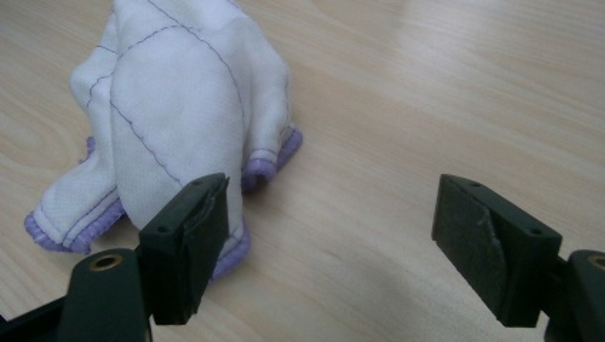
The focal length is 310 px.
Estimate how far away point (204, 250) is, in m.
0.073
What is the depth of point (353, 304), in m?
0.126
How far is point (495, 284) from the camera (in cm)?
6.9
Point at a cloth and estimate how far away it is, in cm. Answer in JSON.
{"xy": [179, 83], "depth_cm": 11.4}
